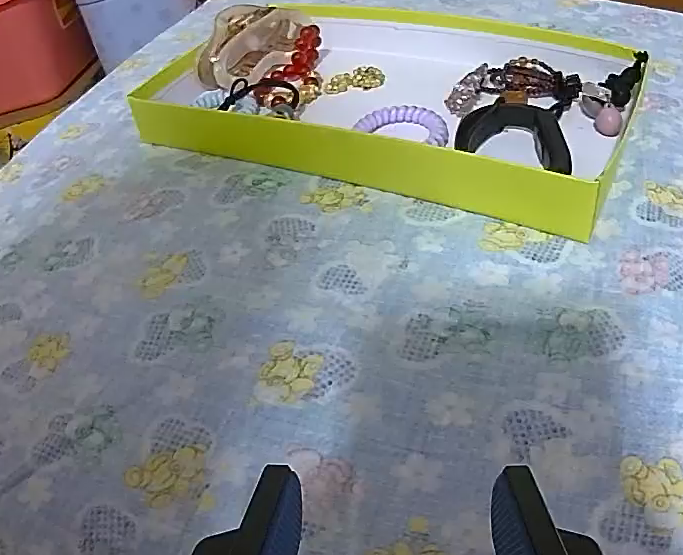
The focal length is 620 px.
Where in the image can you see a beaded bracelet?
[512,80]

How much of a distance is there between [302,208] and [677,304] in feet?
0.573

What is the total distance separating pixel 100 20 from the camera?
2.720 ft

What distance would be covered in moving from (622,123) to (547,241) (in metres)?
0.101

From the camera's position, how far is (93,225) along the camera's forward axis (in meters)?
0.314

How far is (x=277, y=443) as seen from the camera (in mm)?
203

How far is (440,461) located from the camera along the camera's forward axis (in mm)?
189

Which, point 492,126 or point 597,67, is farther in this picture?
point 597,67

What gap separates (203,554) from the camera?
87 millimetres

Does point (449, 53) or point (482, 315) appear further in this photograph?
point (449, 53)

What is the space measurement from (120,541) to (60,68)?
91.2 cm

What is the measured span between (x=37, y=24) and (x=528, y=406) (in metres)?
0.931

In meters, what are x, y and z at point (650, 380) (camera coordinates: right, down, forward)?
(0.110, 0.035, 0.197)

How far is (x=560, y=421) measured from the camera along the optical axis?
0.192 metres

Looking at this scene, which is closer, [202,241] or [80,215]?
[202,241]

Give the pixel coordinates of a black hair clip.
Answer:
(512, 130)

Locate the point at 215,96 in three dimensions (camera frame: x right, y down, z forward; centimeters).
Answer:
(-8.5, -12.2, 39.5)

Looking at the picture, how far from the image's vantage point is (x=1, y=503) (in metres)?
0.198

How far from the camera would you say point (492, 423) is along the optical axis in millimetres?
196
